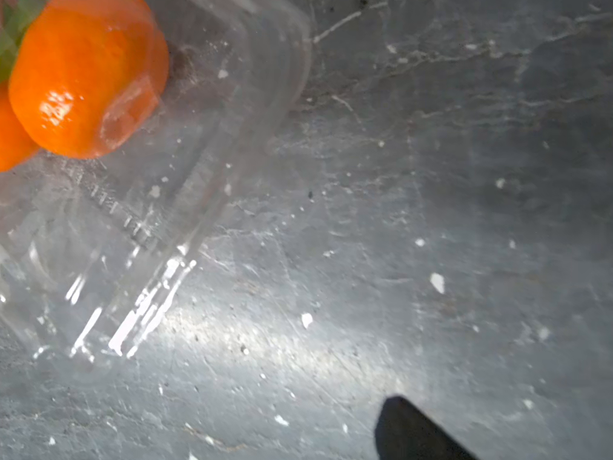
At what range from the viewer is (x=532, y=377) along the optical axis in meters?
0.175

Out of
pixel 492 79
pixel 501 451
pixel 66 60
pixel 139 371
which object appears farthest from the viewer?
pixel 139 371

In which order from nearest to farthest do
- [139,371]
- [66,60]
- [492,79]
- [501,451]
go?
[66,60]
[492,79]
[501,451]
[139,371]

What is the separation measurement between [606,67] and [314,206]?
0.310ft

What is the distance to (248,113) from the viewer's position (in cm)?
16.6

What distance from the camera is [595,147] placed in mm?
156

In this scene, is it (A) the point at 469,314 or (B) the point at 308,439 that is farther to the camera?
(B) the point at 308,439

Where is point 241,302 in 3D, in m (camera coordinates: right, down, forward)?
(-0.030, 0.030, 0.186)

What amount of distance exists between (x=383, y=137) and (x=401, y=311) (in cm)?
6.2

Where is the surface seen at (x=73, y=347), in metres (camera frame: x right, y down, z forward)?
(-0.129, 0.063, 0.209)

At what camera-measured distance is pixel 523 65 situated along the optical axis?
152 millimetres

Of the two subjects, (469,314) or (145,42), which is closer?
(145,42)

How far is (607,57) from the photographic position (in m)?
0.149

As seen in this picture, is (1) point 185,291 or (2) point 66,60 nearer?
(2) point 66,60

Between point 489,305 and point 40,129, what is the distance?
0.553 ft

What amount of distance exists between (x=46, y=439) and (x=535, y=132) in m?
0.282

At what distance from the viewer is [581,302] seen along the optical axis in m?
0.167

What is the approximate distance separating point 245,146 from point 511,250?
0.324 ft

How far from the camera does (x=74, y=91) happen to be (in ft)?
0.387

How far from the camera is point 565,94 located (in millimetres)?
153

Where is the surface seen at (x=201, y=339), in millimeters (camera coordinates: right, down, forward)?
(-50, 49, 194)

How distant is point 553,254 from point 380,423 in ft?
0.289

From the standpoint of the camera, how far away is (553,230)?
0.535ft
